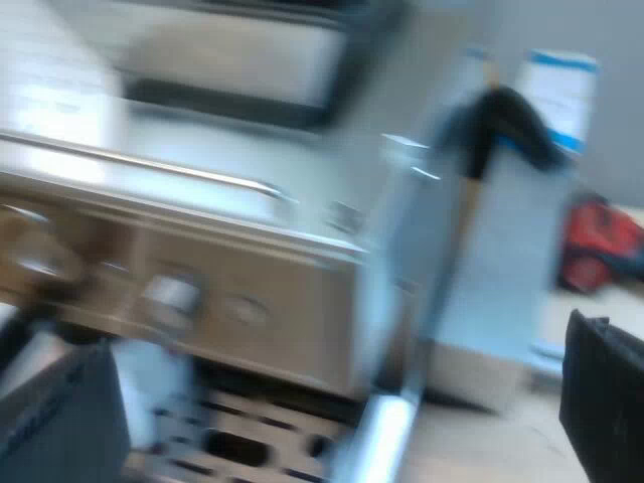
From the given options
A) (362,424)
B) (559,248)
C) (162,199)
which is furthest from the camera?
(559,248)

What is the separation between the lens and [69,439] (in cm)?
8.9

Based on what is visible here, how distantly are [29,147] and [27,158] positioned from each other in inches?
0.40

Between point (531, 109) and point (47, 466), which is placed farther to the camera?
point (531, 109)

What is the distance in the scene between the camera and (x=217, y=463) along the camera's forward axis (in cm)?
44.4

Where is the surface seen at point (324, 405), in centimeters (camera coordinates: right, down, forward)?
(-0.5, 11.7, 47.2)

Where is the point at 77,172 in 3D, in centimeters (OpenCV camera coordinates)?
(-10.4, -3.3, 25.6)

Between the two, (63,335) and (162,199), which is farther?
(63,335)

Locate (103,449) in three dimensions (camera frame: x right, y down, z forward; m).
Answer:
(-0.036, 0.031, 0.099)

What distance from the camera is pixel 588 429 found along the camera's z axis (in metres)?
0.10

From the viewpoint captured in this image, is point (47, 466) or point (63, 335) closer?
point (47, 466)

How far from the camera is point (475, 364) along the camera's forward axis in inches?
18.78

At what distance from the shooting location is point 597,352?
0.09 metres

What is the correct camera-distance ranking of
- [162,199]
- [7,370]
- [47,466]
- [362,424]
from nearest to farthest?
1. [47,466]
2. [162,199]
3. [7,370]
4. [362,424]

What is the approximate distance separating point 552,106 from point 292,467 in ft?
1.63

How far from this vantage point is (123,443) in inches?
4.17

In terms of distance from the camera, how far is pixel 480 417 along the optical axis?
1.709 feet

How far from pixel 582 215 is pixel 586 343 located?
55.9 cm

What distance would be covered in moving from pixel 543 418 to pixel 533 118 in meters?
0.30

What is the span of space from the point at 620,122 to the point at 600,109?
0.103 ft

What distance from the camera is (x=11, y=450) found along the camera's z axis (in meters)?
0.07

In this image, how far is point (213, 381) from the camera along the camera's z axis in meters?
0.49

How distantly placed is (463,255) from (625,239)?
168 mm
